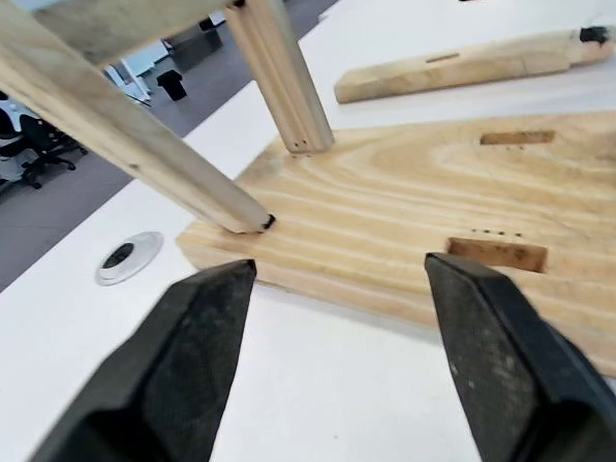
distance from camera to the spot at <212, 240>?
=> 21.1 centimeters or so.
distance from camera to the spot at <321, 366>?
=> 15.6 centimeters or so.
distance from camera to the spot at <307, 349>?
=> 16.5 centimeters or so.
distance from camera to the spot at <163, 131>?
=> 15.7 centimeters or so.
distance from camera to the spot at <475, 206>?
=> 16.1 centimeters or so.
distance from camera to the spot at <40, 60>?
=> 12.2 centimeters or so.
